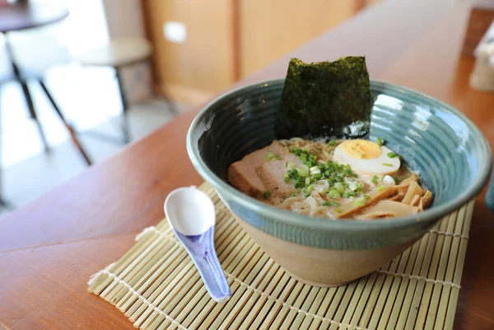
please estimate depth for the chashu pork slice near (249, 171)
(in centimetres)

44.8 cm

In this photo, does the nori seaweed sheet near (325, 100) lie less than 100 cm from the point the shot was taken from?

Yes

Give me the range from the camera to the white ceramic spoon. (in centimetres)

45.4 cm

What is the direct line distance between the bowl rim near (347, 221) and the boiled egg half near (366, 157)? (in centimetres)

14.4 cm

